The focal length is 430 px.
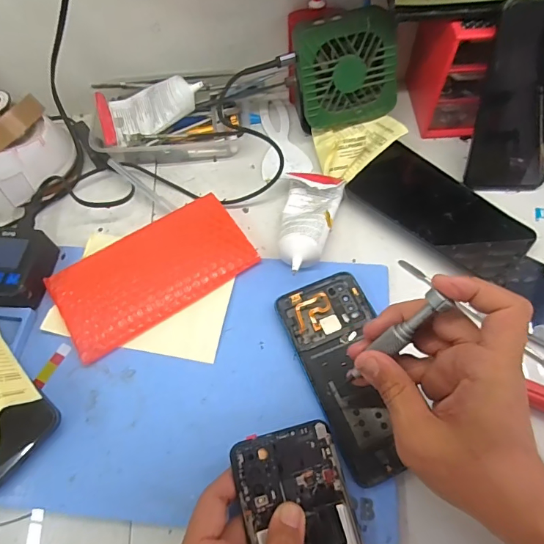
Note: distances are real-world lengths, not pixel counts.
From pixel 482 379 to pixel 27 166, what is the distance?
0.440 metres

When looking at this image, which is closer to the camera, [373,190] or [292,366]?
[292,366]

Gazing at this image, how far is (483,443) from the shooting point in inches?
9.23

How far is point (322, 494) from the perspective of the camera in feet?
0.957

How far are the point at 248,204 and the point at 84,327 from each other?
19.6 centimetres

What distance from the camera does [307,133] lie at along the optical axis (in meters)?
0.484

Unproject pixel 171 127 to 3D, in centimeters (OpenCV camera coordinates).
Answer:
(-11.0, -15.8, 47.3)

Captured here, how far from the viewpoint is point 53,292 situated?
0.379 meters

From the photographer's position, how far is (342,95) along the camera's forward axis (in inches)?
17.40

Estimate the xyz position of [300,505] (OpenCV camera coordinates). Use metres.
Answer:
(0.019, 0.156, 0.288)

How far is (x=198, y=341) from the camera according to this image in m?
0.367

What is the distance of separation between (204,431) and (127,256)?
0.562ft

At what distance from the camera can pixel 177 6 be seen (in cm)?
45.9

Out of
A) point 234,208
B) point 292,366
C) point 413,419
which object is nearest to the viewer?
point 413,419

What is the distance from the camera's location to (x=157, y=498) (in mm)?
313

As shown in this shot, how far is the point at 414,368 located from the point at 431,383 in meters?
0.016

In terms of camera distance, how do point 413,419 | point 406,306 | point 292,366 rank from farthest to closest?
point 292,366 > point 406,306 > point 413,419

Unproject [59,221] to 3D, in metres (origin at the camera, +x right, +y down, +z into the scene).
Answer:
(-0.218, -0.052, 0.444)

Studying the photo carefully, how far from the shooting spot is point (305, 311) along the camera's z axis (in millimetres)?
371

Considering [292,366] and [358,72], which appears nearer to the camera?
[292,366]

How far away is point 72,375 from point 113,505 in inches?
4.20

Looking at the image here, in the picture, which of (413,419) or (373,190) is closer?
(413,419)

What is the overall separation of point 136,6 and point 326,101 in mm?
225
